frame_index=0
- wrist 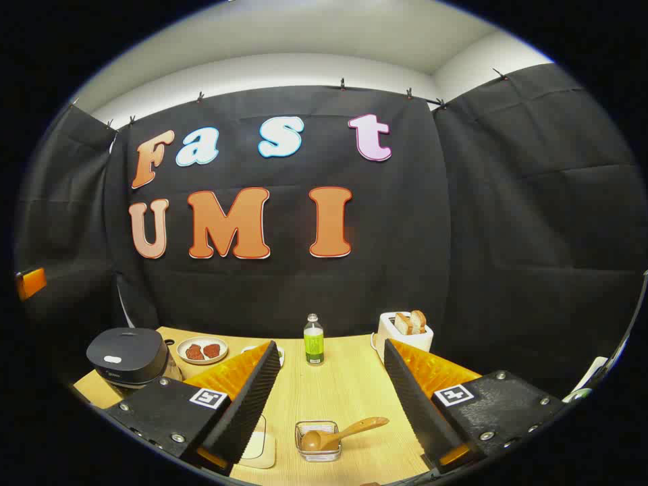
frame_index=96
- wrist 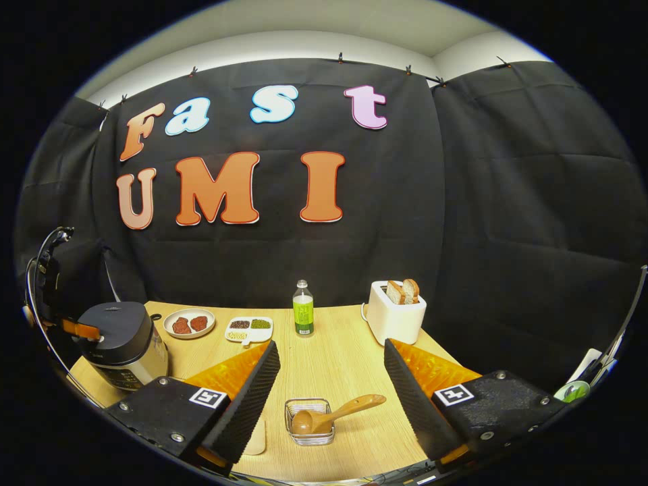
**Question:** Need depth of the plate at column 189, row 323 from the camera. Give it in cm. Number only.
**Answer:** 61.3

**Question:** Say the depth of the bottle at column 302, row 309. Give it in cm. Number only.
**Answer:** 59.7

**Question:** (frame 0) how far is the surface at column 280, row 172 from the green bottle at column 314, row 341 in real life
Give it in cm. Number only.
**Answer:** 70.3

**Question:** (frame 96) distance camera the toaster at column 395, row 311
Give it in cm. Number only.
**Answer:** 48.9

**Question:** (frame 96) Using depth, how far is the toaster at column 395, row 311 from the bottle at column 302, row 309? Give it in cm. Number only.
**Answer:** 26.3

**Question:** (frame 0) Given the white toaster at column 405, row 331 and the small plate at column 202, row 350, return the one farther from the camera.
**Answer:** small plate

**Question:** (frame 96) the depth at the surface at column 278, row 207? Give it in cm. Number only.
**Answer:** 77.4

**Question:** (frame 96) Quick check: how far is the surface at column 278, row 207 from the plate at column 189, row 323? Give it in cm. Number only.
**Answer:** 58.9

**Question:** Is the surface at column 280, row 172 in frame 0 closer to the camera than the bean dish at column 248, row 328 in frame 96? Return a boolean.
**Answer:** false

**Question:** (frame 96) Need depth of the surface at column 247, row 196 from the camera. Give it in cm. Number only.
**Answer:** 75.0

